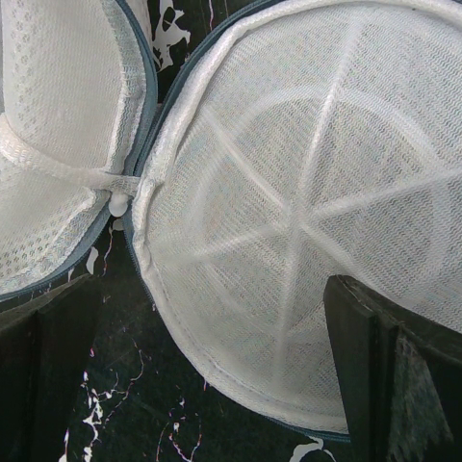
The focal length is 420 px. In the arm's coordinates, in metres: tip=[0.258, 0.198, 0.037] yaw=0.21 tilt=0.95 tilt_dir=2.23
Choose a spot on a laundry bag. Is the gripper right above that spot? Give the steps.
Laundry bag: at (366, 202)
Spot straight below the gripper: (237, 276)
Offset right in the picture ≈ 0.049 m
Offset up in the picture ≈ 0.028 m
Picture right, in the arm's axes = (cos(yaw), sin(yaw)) = (cos(0.21), sin(0.21)) = (0.978, 0.208)
Picture up, in the arm's axes = (-sin(yaw), cos(yaw)) = (-0.208, 0.978)
Move = offset right · picture right + offset up · picture up = 0.049 · (0.978, 0.208) + 0.028 · (-0.208, 0.978) = (0.042, 0.038) m
New position = tip + move = (0.258, 0.198) + (0.042, 0.038) = (0.300, 0.236) m
Distance to move = √(0.042² + 0.038²) = 0.057 m
Lined up (within 0.02 m)? 0.057 ≥ 0.02, so no
